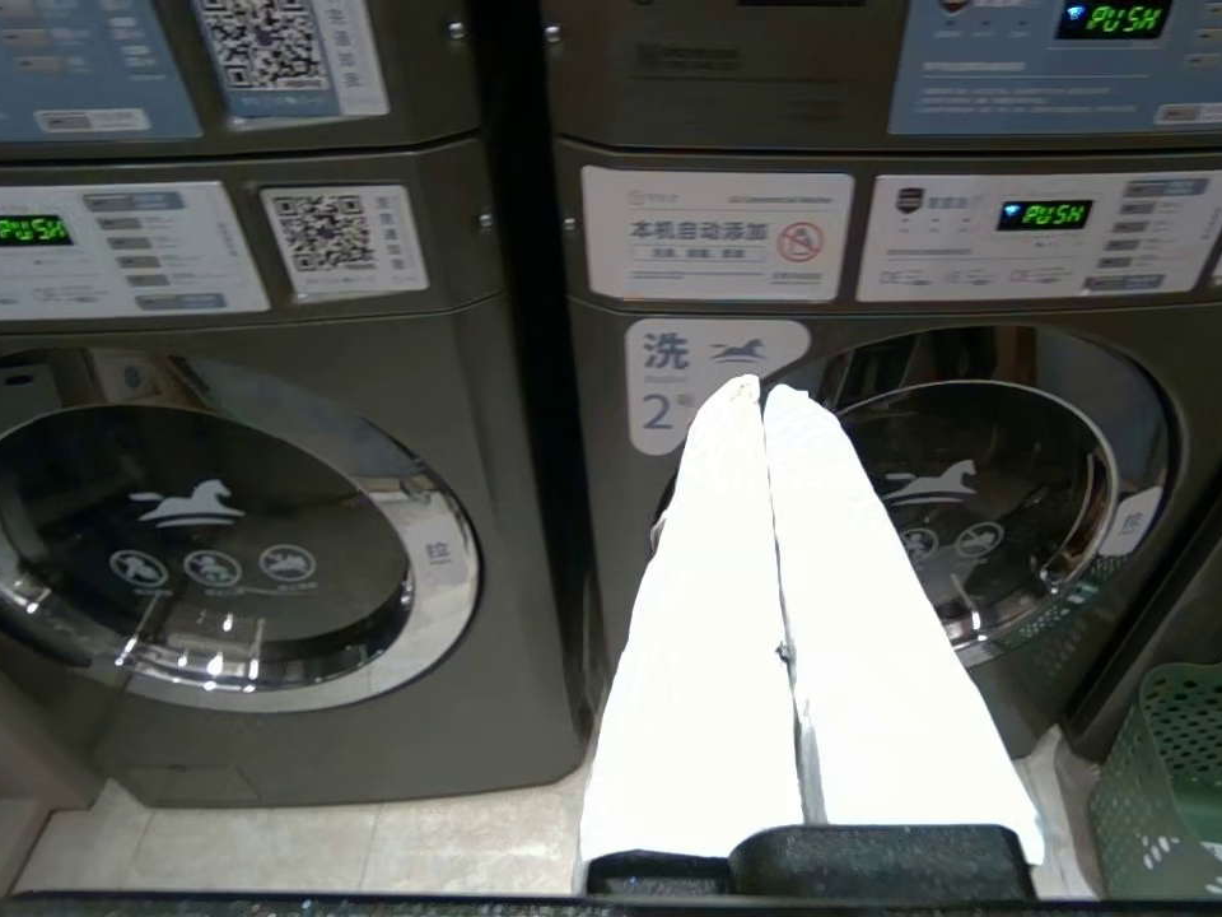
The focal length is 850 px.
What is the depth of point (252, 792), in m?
1.183
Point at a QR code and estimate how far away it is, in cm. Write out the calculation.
Location: (285, 59)
Edges: (211, 45), (320, 45)
Size in the image = 320 - 211 = 109 px
Real size: about 6.4 cm
Depth = focal length * real size / size in the image = 850 * 6.4 / 109 = 49.9 cm
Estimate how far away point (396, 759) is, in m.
1.147
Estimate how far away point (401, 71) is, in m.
0.534
